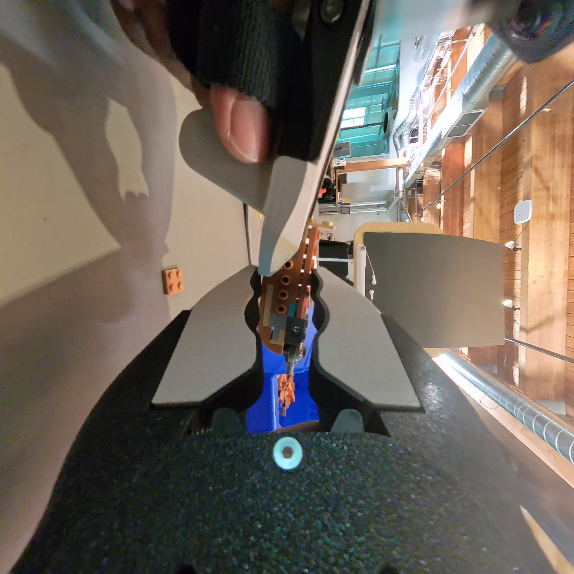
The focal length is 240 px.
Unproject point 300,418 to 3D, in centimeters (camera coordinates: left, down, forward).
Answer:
(-2.5, 24.4, 44.6)

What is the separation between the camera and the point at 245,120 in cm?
8.1

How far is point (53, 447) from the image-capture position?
0.096 m

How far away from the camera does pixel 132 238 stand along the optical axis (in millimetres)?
133

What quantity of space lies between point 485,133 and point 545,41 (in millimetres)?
5433

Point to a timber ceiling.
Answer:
(497, 155)

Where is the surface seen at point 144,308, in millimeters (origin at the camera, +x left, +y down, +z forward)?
(83, 12, 140)

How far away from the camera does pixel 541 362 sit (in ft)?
9.342

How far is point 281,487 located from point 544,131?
4395 mm

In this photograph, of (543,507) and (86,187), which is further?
(543,507)

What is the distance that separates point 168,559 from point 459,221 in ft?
20.197

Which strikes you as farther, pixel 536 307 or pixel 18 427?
pixel 536 307

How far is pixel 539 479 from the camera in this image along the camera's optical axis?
95.15 inches

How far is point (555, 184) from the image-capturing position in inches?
107.94

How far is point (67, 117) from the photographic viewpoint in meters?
0.101

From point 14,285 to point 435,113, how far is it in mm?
6748

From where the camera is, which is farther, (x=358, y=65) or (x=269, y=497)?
(x=358, y=65)

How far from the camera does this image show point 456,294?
624mm
